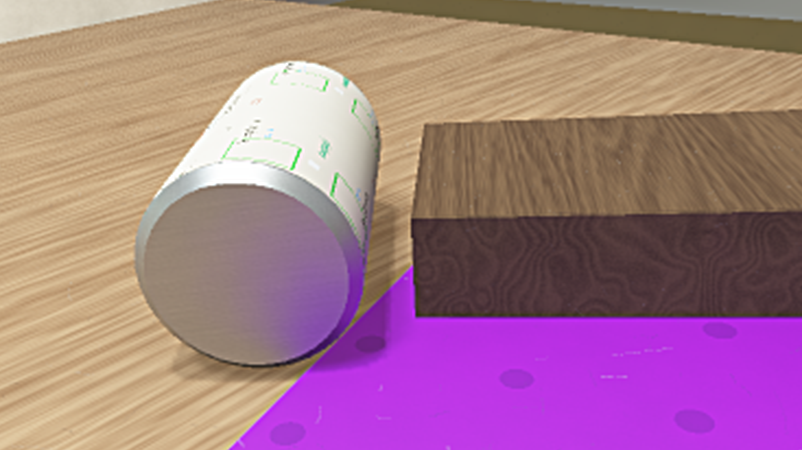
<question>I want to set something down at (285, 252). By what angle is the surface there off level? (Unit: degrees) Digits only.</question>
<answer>90</answer>
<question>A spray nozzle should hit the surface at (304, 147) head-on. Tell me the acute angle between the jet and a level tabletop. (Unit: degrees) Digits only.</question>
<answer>60</answer>
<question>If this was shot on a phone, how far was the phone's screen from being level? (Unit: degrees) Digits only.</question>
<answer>66</answer>
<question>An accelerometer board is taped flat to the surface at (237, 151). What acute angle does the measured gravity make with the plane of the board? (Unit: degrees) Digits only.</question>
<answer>89</answer>
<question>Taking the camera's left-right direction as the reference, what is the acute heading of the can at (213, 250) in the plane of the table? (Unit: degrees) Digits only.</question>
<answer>89</answer>
